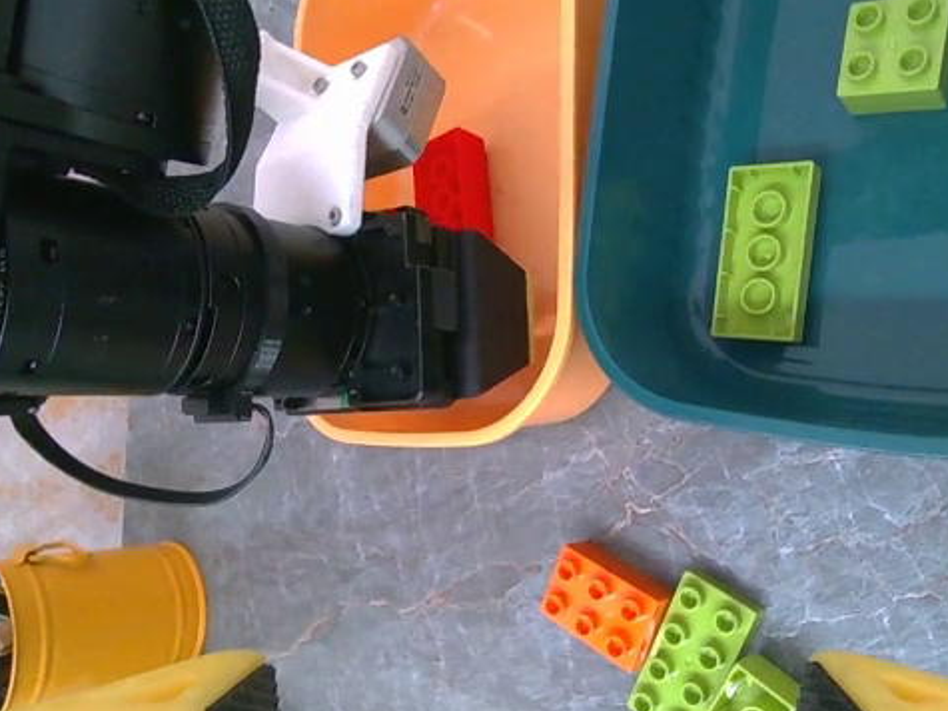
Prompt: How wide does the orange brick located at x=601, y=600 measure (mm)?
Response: ~48 mm

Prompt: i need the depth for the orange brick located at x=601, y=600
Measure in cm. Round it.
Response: ~31 cm

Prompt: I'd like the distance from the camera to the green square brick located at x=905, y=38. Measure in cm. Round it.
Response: ~25 cm

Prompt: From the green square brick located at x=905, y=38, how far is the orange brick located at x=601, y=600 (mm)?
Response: ~225 mm

